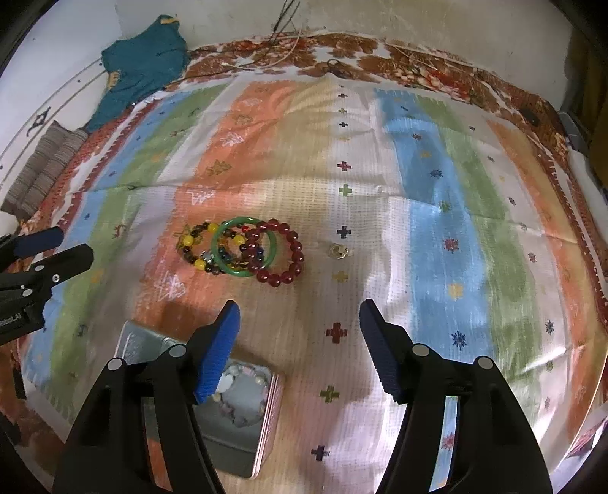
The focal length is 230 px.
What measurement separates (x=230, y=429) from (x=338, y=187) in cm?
29.9

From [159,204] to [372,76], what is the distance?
0.624m

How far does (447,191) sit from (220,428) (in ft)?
1.333

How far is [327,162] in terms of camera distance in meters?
0.321

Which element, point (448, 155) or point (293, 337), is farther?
point (448, 155)

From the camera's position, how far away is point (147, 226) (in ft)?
0.907

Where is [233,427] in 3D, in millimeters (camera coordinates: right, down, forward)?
(-66, 168, 165)

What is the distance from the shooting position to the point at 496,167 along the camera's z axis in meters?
0.337

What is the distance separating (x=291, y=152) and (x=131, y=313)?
0.314 metres

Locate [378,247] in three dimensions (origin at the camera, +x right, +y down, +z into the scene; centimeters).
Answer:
(8.3, -0.1, 25.1)

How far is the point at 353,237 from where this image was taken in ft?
0.862

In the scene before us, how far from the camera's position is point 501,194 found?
0.300m

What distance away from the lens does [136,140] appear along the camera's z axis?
404 millimetres

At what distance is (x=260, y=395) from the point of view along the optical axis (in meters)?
0.183

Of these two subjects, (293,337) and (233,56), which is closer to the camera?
(293,337)

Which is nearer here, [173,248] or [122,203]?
[173,248]

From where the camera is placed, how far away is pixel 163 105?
482mm

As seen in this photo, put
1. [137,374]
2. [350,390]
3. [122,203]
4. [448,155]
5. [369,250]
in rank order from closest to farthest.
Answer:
1. [137,374]
2. [350,390]
3. [369,250]
4. [122,203]
5. [448,155]

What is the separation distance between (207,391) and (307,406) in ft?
0.465

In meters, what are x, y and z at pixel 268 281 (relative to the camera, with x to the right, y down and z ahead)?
(-0.036, 0.033, 0.239)

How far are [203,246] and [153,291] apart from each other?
0.278 feet

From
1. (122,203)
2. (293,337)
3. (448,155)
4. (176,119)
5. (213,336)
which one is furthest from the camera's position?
(176,119)

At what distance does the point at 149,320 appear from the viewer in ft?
0.708
